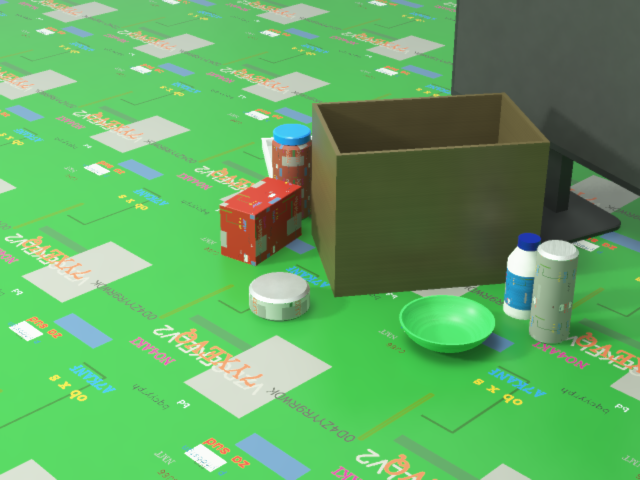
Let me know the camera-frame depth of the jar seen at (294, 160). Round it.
around 1.8m

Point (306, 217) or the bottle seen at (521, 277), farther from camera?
point (306, 217)

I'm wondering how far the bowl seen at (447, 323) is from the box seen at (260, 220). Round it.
around 0.3m

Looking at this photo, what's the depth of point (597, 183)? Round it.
around 2.0m

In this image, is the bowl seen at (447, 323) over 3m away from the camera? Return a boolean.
false

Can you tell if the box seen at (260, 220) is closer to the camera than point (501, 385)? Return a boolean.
false

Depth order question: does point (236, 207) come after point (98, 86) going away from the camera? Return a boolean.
false

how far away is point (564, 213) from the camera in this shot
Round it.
around 1.9m

